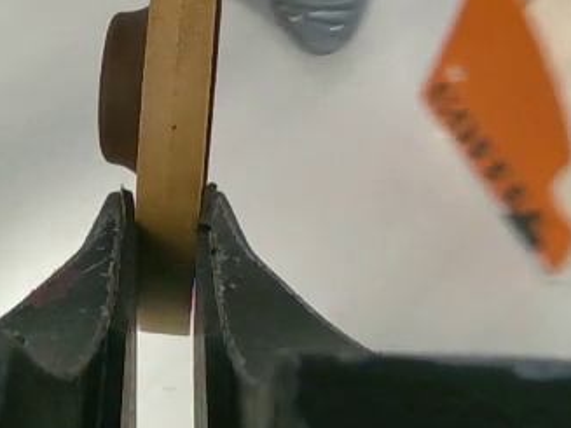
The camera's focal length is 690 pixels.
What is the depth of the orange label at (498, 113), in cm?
35.3
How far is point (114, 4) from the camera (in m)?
0.507
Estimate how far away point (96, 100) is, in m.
0.471
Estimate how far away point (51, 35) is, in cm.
50.5
